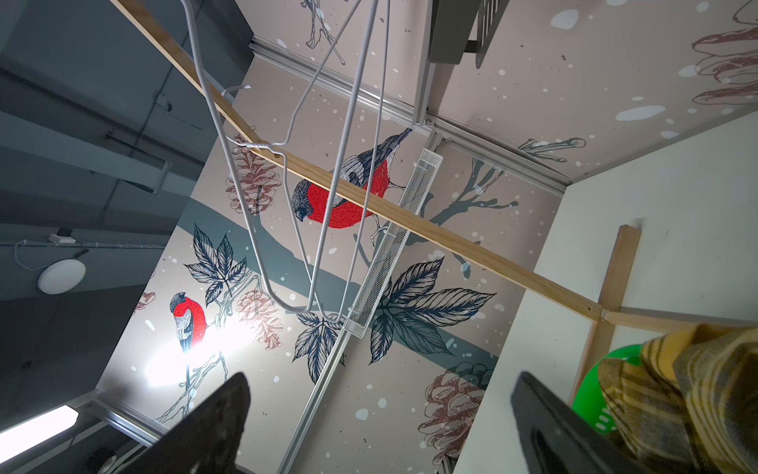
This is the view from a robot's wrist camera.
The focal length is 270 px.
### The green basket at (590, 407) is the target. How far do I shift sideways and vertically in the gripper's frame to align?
Right by 20.4 centimeters and down by 16.9 centimeters

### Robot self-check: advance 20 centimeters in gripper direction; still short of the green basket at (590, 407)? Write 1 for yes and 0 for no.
0

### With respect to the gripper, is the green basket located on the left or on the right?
Right

